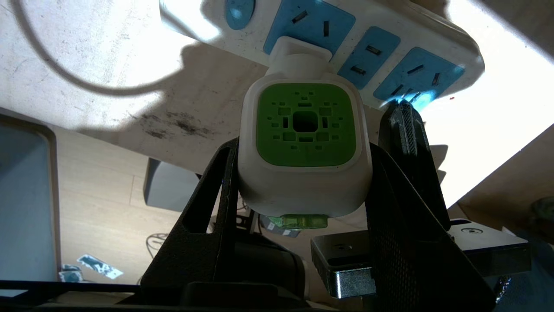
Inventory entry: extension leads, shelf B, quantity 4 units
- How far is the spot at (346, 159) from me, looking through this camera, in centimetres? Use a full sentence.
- The spot at (346, 159) has a depth from the camera of 10.1 centimetres.
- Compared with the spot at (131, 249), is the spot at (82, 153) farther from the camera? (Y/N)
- N.
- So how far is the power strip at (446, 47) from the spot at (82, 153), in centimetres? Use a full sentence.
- The estimated distance from the spot at (82, 153) to the power strip at (446, 47) is 137.4 centimetres.
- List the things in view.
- Power strip, white and green device, black gripper, cable, light-coloured surface.
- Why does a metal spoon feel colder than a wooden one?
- Metal conducts heat away from your hand faster than wood does.
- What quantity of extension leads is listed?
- The listed quantity is 4 units.
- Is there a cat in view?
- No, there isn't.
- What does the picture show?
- A black gripper holds a white and green device in front of a white power strip with blue socket panels.
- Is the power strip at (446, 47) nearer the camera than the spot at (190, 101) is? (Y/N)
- Y.
